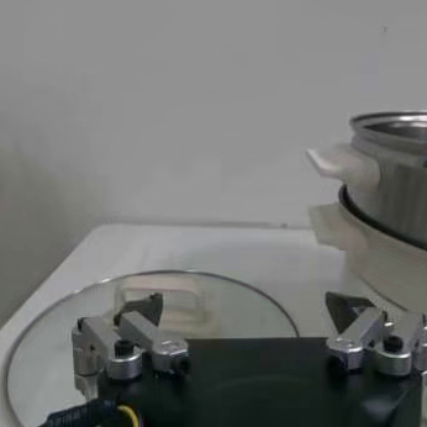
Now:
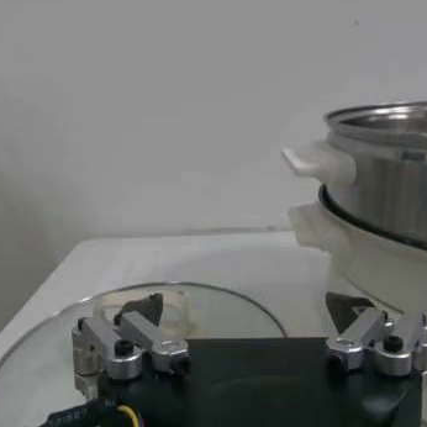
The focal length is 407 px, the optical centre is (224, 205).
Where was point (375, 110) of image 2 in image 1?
[400, 117]
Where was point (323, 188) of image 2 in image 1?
[344, 189]
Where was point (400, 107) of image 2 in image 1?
[424, 116]
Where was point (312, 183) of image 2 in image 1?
[334, 183]
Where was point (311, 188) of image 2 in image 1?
[332, 188]
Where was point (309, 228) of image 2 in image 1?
[328, 228]
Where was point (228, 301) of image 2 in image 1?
[241, 293]
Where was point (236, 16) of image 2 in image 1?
[265, 14]
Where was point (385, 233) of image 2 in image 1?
[403, 238]
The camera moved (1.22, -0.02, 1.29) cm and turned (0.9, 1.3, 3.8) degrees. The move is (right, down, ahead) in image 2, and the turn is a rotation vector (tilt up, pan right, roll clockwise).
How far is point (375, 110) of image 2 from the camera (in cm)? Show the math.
Same point in image 1: (400, 117)
Lens distortion: small
With the camera's turn undone = (400, 117) rotated by (-0.9, -1.3, -3.8) degrees = (383, 113)
Disparity in x = 383 - 375 = 8 px, too small to triangulate
Estimated depth ≈ 43.1 cm
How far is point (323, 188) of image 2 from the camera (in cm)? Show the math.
Same point in image 1: (344, 189)
Lens distortion: small
With the camera's turn undone = (344, 189) rotated by (-0.9, -1.3, -3.8) degrees = (333, 188)
Disparity in x = 333 - 323 = 10 px
Pixels from centre = 333 - 224 = 109 px
Depth = (focal length * move right - pixels from centre * move ahead) / disparity = (407 * 1.22 - 109 * 1.29) / 10 = (496.54 - 140.61) / 10 = 355.93 / 10 = 35.6 cm
